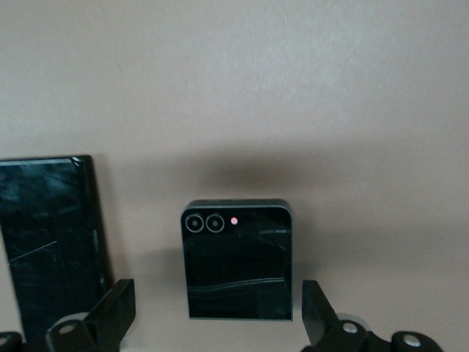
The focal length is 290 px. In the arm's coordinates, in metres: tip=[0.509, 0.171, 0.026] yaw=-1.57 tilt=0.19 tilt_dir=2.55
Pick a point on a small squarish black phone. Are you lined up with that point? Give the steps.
Small squarish black phone: at (237, 241)
Spot straight below the gripper: (224, 266)
Error right in the image ~ 0.008 m
Error up in the image ~ 0.018 m
Image right, in the arm's axes = (cos(yaw), sin(yaw)) = (cos(-1.57), sin(-1.57)) = (0.001, -1.000)
Image up, in the arm's axes = (-sin(yaw), cos(yaw)) = (1.000, 0.001)
Move = error right * image right + error up * image up = 0.008 * (0.001, -1.000) + 0.018 * (1.000, 0.001) = (0.018, -0.008) m
New position = tip + move = (0.509, 0.171) + (0.018, -0.008) = (0.527, 0.163) m
Distance to move = sqrt(0.018**2 + (-0.008)**2) = 0.01970 m
Lined up (within 0.02 m)? 0.01970 < 0.02, so yes
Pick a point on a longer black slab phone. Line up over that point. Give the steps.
Longer black slab phone: at (51, 224)
Spot straight below the gripper: (224, 266)
Error right in the image ~ -0.120 m
Error up in the image ~ 0.025 m
Image right, in the arm's axes = (cos(yaw), sin(yaw)) = (cos(-1.57), sin(-1.57)) = (0.001, -1.000)
Image up, in the arm's axes = (-sin(yaw), cos(yaw)) = (1.000, 0.001)
Move = error right * image right + error up * image up = -0.120 * (0.001, -1.000) + 0.025 * (1.000, 0.001) = (0.025, 0.120) m
New position = tip + move = (0.509, 0.171) + (0.025, 0.120) = (0.534, 0.291) m
Distance to move = sqrt(0.025**2 + 0.120**2) = 0.123 m
Already lined up (within 0.02 m)? 0.123 >= 0.02, so no
